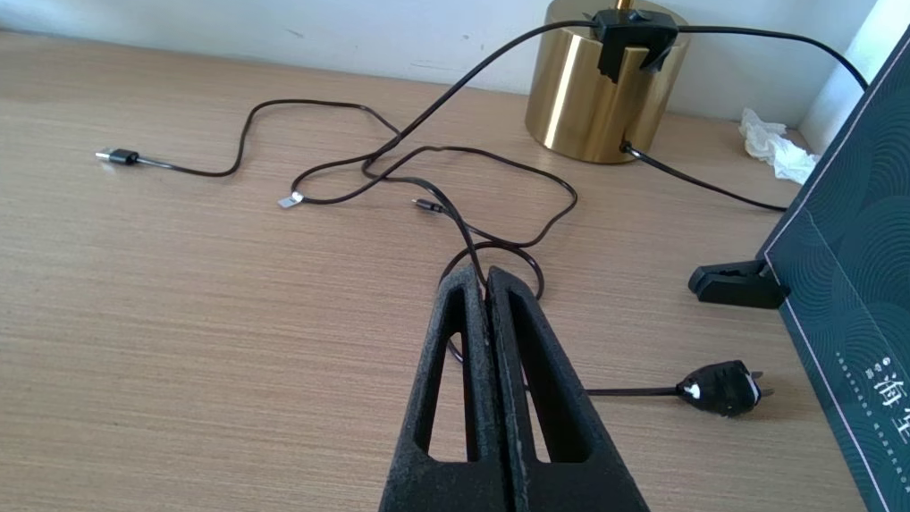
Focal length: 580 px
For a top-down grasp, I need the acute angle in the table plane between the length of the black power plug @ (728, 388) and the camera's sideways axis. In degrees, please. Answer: 10°
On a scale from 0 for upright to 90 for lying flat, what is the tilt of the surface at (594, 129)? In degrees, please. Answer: 0°
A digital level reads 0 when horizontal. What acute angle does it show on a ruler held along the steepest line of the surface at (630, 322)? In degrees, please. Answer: 0°
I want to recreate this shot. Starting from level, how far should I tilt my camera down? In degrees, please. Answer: 42°
